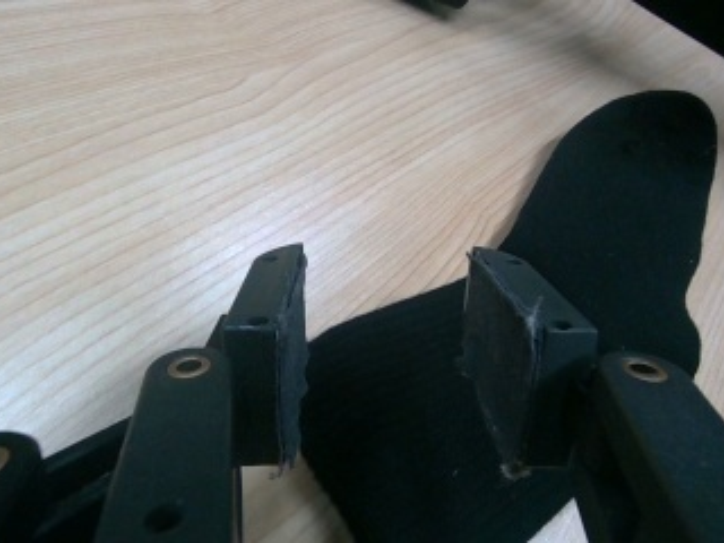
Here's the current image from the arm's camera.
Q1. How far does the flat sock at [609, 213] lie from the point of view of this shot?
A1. 0.213 meters

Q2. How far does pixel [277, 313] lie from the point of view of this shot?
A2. 0.078 meters

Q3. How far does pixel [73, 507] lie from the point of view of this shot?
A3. 0.059 meters

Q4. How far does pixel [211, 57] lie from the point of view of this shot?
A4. 0.210 meters

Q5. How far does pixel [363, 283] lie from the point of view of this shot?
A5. 0.164 meters

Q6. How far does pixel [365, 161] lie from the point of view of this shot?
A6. 0.201 meters

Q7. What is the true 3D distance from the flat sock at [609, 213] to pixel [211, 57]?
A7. 0.185 meters

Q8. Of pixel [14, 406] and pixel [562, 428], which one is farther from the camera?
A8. pixel [14, 406]

